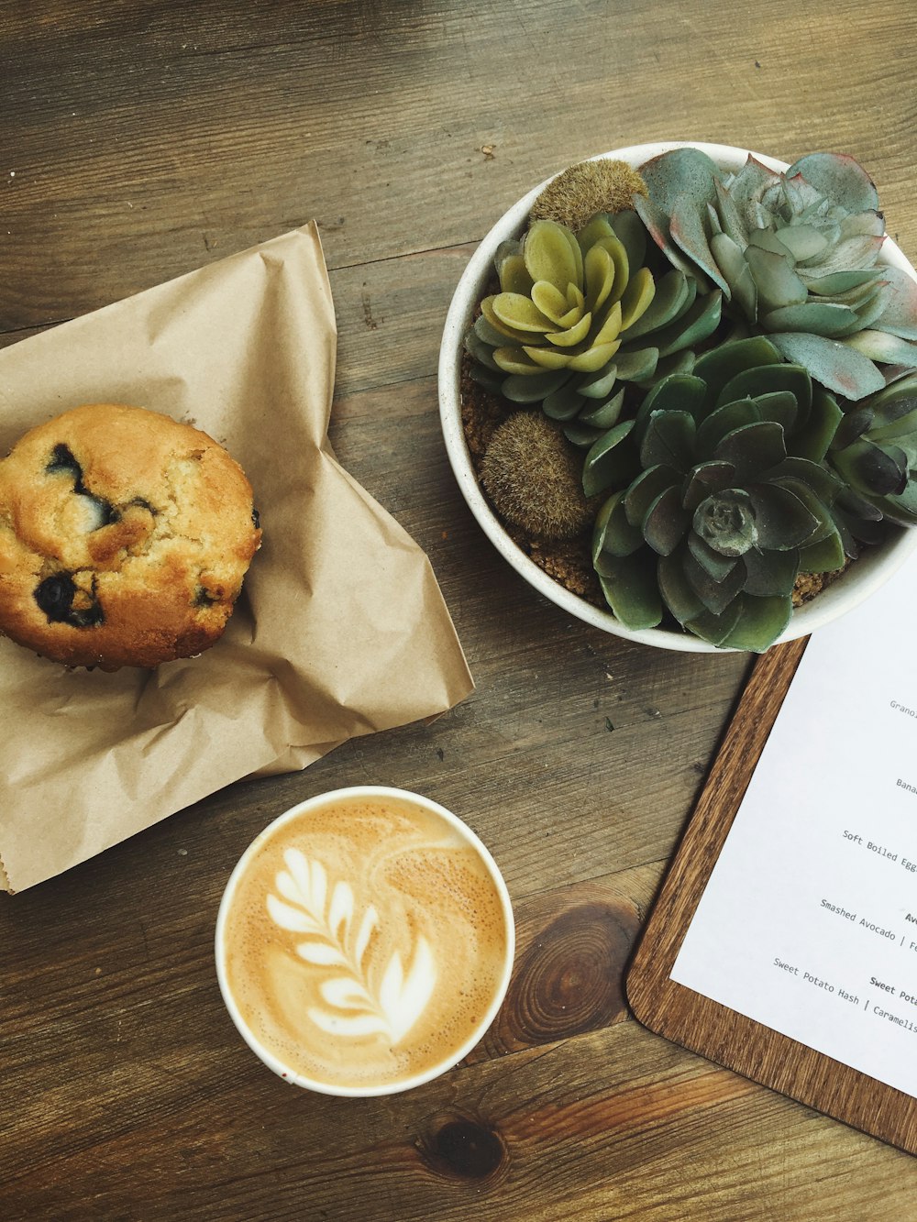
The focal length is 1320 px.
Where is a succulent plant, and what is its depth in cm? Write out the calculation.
Pixel: (721, 498)
Endpoints: (677, 620), (774, 346)
Apparent size = sqrt((774 - 677)^2 + (620 - 346)^2) = 291 px
Physical size: about 7.9 cm
Distance = focal length * physical size / apparent size = 1320 * 7.9 / 291 = 35.8 cm
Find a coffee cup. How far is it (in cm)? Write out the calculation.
Pixel: (365, 942)
Endpoints: (311, 1089), (416, 796)
Apparent size = sqrt((416 - 311)^2 + (1089 - 796)^2) = 311 px
Physical size: about 9.4 cm
Distance = focal length * physical size / apparent size = 1320 * 9.4 / 311 = 39.9 cm
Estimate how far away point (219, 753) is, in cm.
41.1
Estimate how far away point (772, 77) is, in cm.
45.3
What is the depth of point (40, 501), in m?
0.395
